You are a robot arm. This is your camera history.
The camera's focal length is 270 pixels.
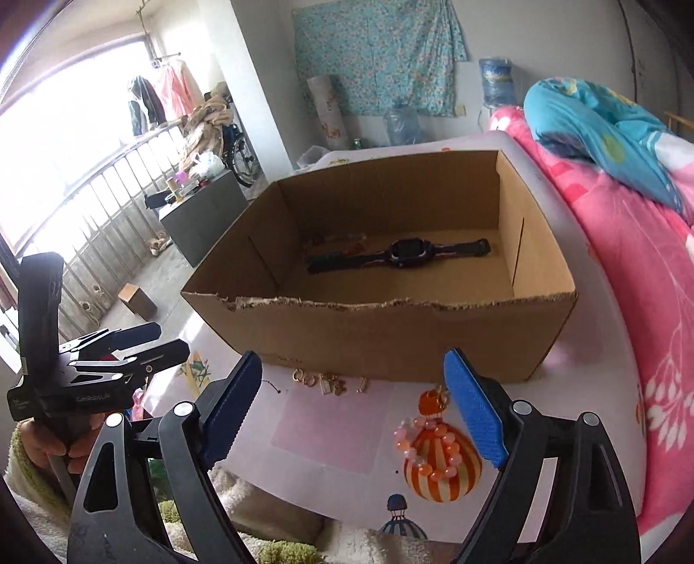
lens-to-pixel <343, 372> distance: 23.1cm
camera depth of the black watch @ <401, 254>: 30.8cm
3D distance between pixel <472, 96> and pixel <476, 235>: 192.5cm
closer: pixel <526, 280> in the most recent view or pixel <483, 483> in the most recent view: pixel <483, 483> in the most recent view
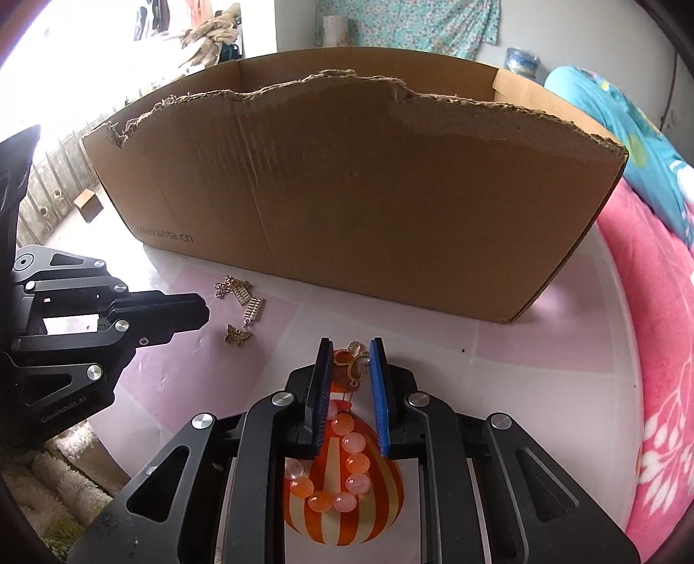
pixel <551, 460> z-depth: 4.6cm
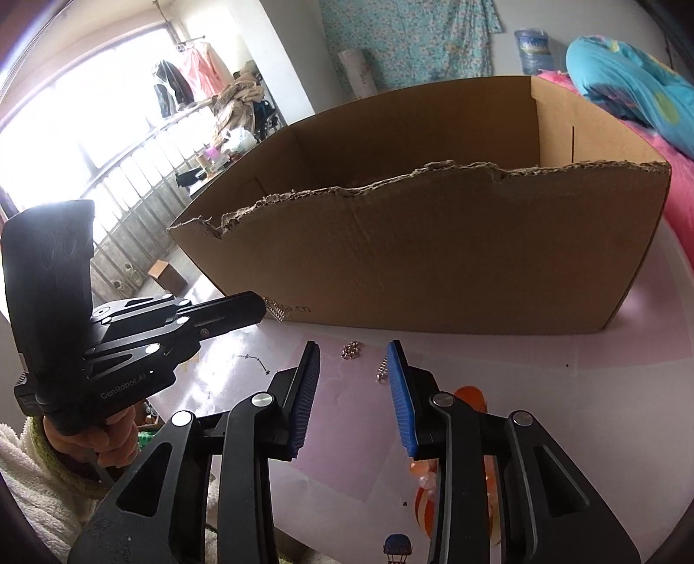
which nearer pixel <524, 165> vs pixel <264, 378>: pixel <264, 378>
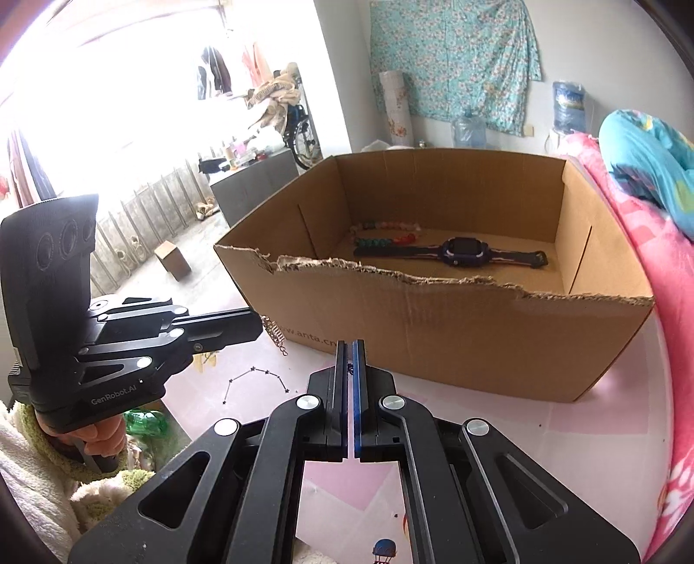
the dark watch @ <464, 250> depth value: 27.4cm
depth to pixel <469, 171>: 25.9cm
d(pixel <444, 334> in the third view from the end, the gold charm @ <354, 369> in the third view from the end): 5.1cm
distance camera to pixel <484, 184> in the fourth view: 26.0cm
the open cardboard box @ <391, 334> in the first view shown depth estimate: 16.4cm
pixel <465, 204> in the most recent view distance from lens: 28.8cm
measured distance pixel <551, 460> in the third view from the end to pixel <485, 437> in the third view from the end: 2.3cm
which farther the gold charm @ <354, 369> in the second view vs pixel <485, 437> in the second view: the gold charm @ <354, 369> in the second view
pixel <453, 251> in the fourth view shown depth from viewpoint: 27.7cm
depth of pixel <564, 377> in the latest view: 12.5cm
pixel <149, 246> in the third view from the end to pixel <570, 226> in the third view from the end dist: 27.2cm
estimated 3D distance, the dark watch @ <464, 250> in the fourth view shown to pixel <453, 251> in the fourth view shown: 1.3cm
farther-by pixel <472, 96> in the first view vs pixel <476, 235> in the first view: 117.2cm
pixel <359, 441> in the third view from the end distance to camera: 9.7cm
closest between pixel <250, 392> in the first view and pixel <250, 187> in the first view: pixel <250, 392> in the first view
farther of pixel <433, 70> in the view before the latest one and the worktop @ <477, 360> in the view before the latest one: pixel <433, 70> in the view before the latest one
